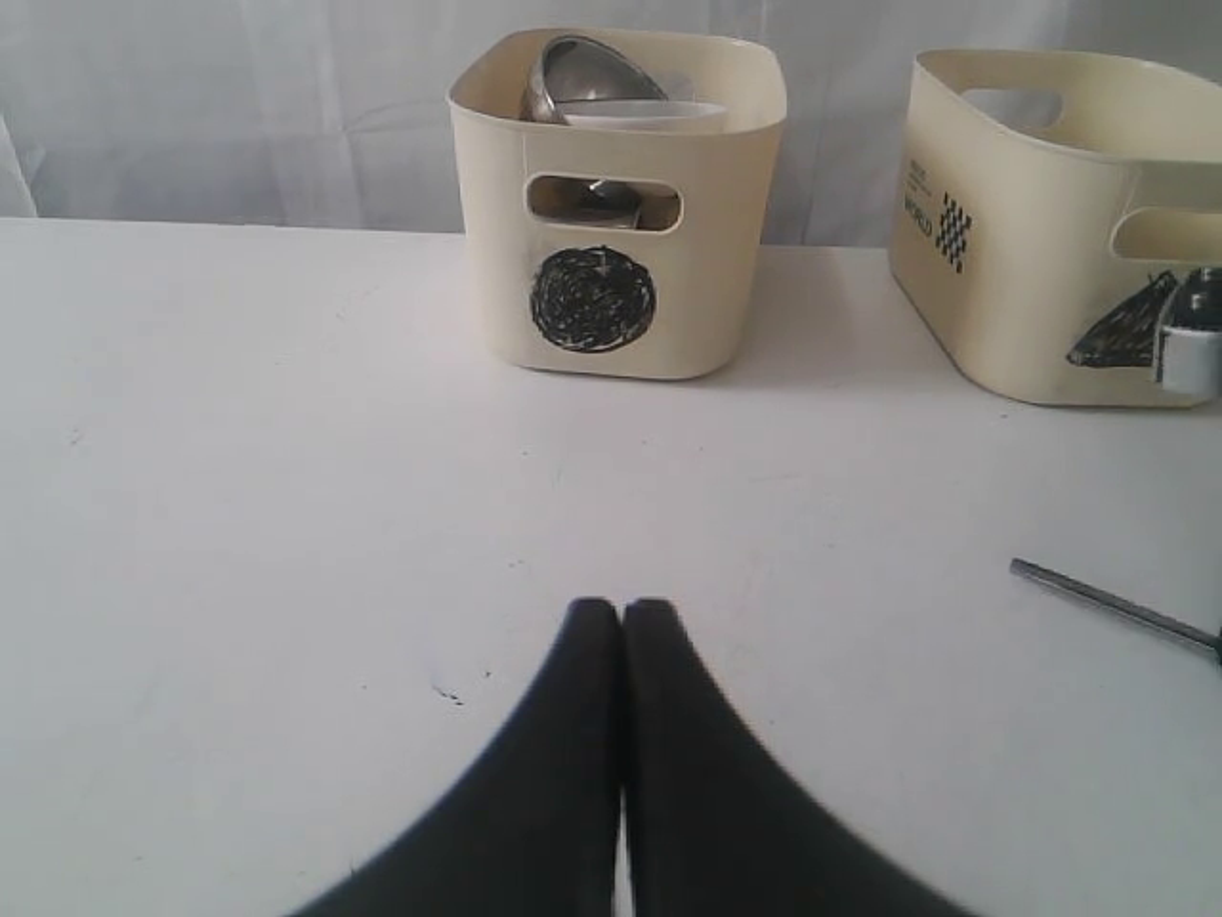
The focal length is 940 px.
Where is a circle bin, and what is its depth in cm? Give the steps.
Location: (642, 300)
Endpoints: (460, 193), (761, 212)
Span in the image = √((761 − 460)² + (212 − 193)²) = 302 px
Real span ≈ 18.5 cm
Depth = focal length × real span ÷ span in the image = 940 × 18.5 ÷ 302 = 57.6 cm
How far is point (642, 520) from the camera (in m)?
0.473
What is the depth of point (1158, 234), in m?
0.580
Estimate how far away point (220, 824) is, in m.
0.317
